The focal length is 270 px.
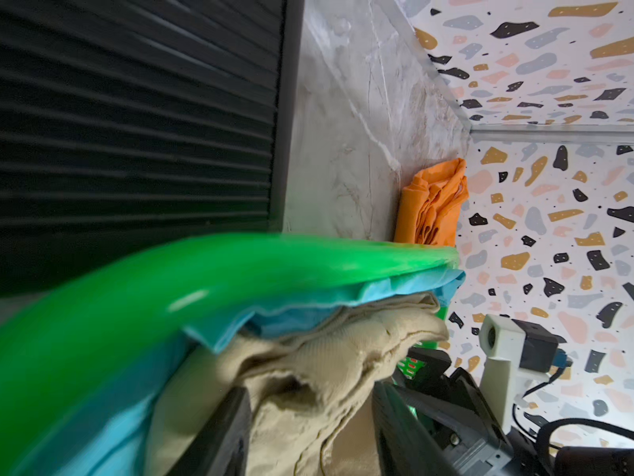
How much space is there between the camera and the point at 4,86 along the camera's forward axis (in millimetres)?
45

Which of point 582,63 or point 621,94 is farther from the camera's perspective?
point 621,94

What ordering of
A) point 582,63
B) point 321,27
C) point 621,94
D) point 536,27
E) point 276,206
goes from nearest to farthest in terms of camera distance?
point 276,206
point 321,27
point 536,27
point 582,63
point 621,94

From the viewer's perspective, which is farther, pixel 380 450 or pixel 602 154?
pixel 602 154

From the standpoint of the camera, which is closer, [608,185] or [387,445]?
[387,445]

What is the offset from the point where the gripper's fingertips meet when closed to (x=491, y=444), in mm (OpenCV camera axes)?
(133, 93, 105)

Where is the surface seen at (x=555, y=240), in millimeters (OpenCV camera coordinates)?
(553, 5, 625)

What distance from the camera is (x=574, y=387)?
628mm

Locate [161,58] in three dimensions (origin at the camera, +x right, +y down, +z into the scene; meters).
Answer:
(-0.035, -0.038, 0.060)

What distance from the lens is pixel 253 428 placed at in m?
0.097

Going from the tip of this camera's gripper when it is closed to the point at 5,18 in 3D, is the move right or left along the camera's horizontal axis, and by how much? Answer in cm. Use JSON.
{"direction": "left", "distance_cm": 4.9}

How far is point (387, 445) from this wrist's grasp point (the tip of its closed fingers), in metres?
0.029

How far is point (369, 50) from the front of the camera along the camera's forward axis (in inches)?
8.96

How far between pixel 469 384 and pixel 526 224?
21.96 inches

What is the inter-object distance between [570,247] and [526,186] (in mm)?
158

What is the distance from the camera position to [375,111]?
0.856 feet

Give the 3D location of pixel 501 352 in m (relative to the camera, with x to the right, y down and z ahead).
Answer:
(0.148, 0.086, 0.215)

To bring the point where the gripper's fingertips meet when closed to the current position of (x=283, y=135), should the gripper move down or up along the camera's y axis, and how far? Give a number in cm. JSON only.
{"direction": "up", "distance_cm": 8.6}

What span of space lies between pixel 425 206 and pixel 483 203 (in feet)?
1.436

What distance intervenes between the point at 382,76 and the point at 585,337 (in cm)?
74.3

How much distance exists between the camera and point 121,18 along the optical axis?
54mm

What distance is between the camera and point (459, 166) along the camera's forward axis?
505mm

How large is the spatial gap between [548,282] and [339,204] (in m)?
0.670

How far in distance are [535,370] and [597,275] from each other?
580mm

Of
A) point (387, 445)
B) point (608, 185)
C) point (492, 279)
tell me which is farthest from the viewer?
point (492, 279)

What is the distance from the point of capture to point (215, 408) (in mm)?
70

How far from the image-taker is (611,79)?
14.93 inches
